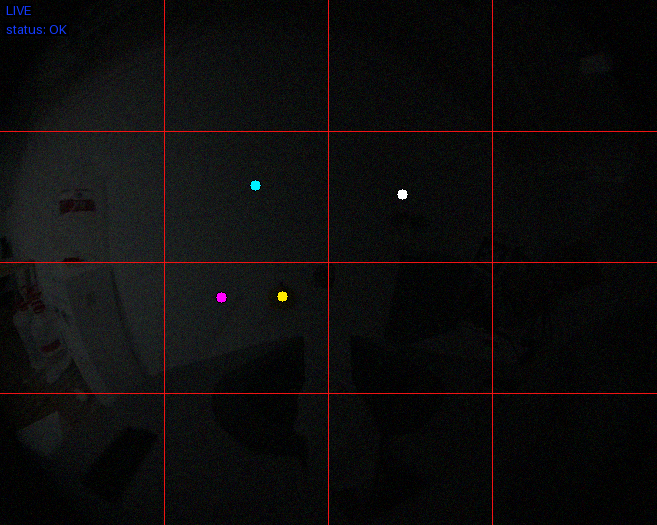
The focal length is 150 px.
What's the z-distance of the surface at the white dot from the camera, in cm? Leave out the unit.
71.1
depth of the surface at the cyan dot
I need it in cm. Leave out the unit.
52.9
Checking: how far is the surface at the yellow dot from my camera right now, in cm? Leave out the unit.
51.5
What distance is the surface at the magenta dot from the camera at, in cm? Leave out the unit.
56.0
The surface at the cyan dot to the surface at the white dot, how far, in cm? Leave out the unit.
69.2
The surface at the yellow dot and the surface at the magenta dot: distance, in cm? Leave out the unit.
29.0
